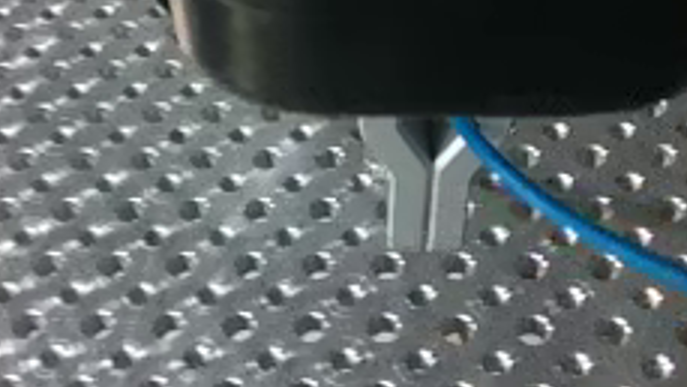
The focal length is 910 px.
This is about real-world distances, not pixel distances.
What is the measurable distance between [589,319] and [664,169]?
57mm

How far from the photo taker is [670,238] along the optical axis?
0.255 metres

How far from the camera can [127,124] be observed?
303 millimetres

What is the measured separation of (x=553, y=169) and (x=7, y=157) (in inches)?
6.87

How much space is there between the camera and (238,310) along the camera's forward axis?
256mm

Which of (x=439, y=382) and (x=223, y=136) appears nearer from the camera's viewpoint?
(x=439, y=382)

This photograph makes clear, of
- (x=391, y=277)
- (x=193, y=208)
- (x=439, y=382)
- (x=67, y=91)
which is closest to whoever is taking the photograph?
(x=439, y=382)

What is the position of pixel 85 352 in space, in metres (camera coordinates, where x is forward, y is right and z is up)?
(0.253, -0.071, -0.044)

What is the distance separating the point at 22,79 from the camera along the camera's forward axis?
320mm

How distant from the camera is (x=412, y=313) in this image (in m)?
0.249

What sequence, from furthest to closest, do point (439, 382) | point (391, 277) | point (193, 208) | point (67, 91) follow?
point (67, 91) > point (193, 208) > point (391, 277) > point (439, 382)

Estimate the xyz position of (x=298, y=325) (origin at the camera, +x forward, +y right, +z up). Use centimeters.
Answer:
(25.2, -1.2, -3.6)

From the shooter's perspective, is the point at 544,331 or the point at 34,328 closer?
the point at 544,331

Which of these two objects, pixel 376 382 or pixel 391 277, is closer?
pixel 376 382

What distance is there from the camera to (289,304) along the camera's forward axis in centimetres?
25.5

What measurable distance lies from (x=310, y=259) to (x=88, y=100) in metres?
0.103

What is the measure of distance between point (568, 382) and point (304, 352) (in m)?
0.069

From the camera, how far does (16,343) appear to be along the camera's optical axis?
0.842 feet

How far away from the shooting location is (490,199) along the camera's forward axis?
0.270 metres

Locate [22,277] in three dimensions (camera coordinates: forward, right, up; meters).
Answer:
(0.270, -0.094, -0.025)

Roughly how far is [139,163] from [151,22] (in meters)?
0.065

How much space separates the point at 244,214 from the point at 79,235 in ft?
0.165

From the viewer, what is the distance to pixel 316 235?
26.9cm
